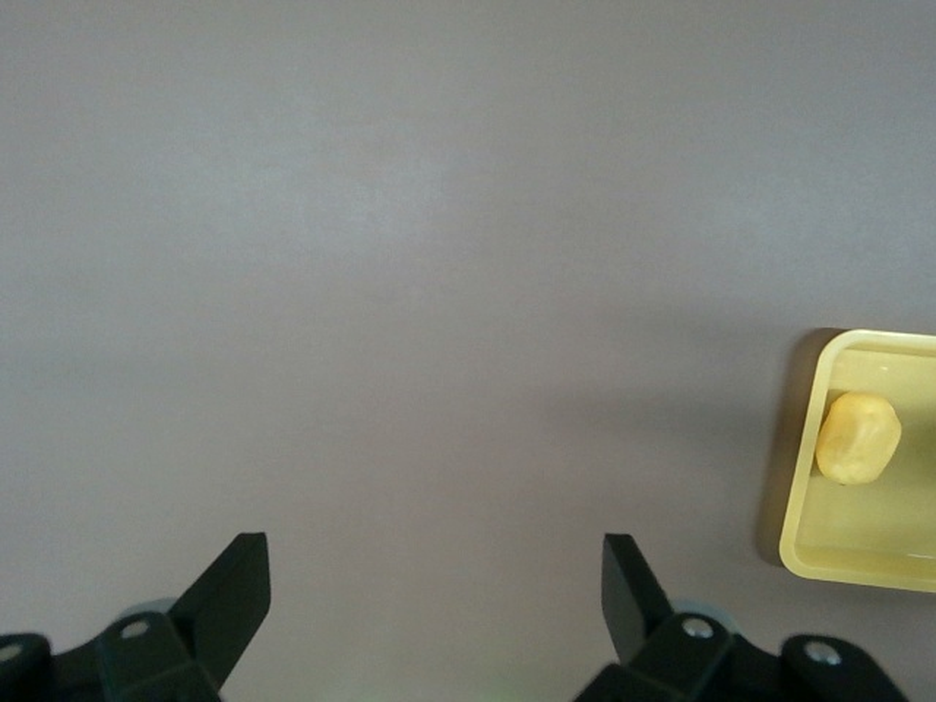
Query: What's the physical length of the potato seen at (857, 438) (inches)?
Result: Looks like 3.5 in.
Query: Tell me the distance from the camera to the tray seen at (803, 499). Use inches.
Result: Its depth is about 22.1 in.
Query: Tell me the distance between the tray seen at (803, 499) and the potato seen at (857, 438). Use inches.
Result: They're about 3.2 in apart.
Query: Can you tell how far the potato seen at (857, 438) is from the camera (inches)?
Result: Estimated at 20.5 in.
